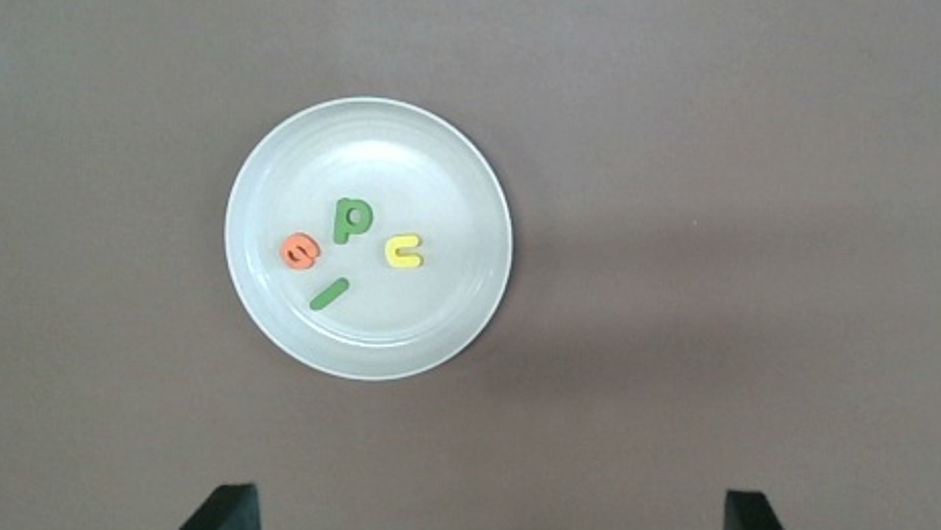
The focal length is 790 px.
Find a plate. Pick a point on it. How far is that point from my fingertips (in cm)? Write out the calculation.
Where the fingertips would meet: at (499, 506), depth ~ 16.4 cm
Plate: at (367, 221), depth ~ 55.9 cm
Forward = object depth - fingertip depth = 55.9 - 16.4 = 39.5 cm
Right of the fingertips ~ -11.9 cm
Down from the fingertips ~ -5.8 cm
Total distance = sqrt(forward**2 + right**2 + down**2) = sqrt(39.5**2 + (-11.9)**2 + (-5.8)**2) = 41.7 cm
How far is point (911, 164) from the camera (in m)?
0.559
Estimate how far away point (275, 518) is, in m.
0.602
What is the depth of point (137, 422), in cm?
59.1
